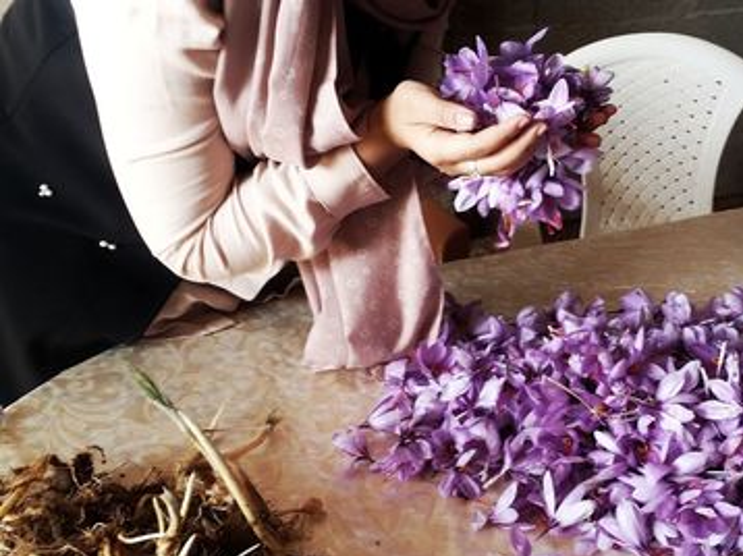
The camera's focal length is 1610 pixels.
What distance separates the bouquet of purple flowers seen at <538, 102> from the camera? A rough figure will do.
Roughly 1.5 meters from the viewpoint.
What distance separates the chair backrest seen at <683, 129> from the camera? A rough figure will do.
Roughly 2.4 meters from the viewpoint.
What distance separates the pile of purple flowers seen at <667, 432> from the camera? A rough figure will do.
Roughly 1.5 meters from the viewpoint.
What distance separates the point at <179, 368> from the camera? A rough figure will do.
Roughly 1.7 meters from the viewpoint.
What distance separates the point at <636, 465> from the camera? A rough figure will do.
Roughly 1.5 meters from the viewpoint.
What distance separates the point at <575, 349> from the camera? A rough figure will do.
Roughly 1.6 meters from the viewpoint.
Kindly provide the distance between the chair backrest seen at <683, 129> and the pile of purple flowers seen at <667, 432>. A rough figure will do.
approx 1.0 meters
